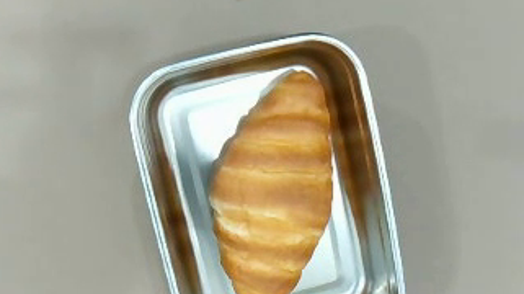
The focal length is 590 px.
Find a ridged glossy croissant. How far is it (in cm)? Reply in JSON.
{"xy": [271, 180], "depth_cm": 32.0}
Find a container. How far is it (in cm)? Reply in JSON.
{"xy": [191, 103], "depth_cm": 35.5}
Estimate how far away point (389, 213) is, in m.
0.33
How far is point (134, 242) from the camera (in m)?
0.37
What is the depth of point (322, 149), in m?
0.33
